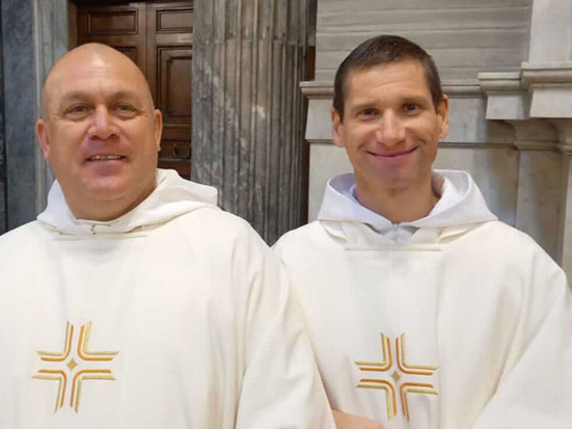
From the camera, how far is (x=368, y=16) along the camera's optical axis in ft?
11.2

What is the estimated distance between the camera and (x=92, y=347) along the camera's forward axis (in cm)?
165

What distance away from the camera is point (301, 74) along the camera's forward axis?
4317mm

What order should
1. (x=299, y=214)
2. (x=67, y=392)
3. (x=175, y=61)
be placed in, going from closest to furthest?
(x=67, y=392)
(x=299, y=214)
(x=175, y=61)

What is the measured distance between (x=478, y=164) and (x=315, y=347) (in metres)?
1.69

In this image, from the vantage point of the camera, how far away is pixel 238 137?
413 centimetres

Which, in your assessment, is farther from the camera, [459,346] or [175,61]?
[175,61]

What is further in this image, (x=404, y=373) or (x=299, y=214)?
(x=299, y=214)

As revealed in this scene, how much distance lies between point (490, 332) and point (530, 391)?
156mm

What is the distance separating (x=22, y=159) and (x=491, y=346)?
560 cm

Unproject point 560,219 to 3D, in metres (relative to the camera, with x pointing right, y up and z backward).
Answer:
(1.13, -0.02, -2.88)

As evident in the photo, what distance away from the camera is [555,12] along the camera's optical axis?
2889 millimetres

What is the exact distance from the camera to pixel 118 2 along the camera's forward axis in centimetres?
605

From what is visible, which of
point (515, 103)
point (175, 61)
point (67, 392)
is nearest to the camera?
point (67, 392)

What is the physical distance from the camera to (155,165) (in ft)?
5.95

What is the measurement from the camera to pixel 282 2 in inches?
164

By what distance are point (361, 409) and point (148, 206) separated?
76 centimetres

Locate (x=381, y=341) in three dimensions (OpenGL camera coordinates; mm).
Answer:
(241, -322, -1742)

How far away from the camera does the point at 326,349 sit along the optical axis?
1.77 m

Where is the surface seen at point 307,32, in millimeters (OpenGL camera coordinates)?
(140, 1189, -4414)

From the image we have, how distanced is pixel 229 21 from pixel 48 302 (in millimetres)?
2790

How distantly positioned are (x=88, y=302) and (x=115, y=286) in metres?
0.08

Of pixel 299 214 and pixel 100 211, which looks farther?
pixel 299 214
